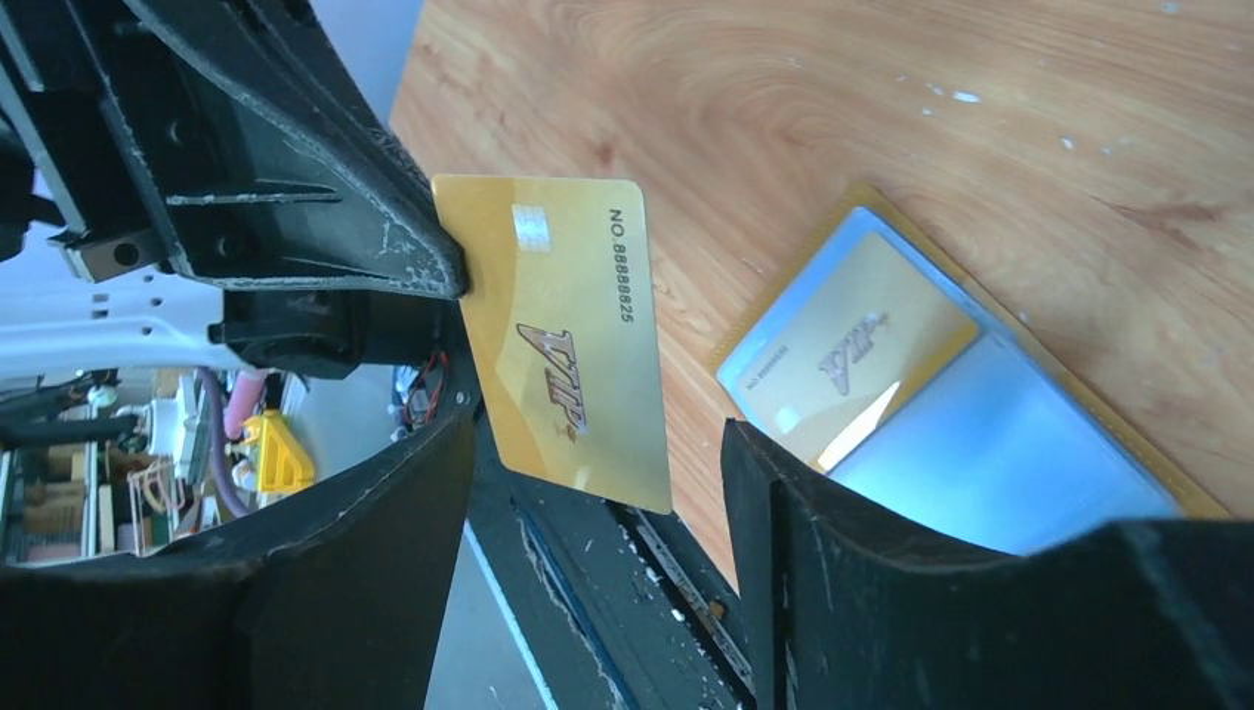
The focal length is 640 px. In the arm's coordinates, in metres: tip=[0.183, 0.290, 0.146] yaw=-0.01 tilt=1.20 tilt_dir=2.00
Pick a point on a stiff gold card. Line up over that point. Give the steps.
Stiff gold card: pixel (568, 342)
Spot straight below the gripper: (612, 428)
Gap right in the picture ≈ -0.001 m
Gap up in the picture ≈ 0.020 m
Picture right, in the arm's axes = (cos(yaw), sin(yaw)) = (cos(-0.01), sin(-0.01)) = (1.000, -0.010)
Picture up, in the arm's axes = (-sin(yaw), cos(yaw)) = (0.010, 1.000)
Move = gap right × picture right + gap up × picture up = -0.001 × (1.000, -0.010) + 0.020 × (0.010, 1.000) = (-0.001, 0.020) m
Target = tip + move = (0.183, 0.290) + (-0.001, 0.020) = (0.182, 0.310) m
Distance to move = √((-0.001)² + 0.020²) = 0.02002 m
Lined up already (within 0.02 m)? 0.02002 ≥ 0.02, so no
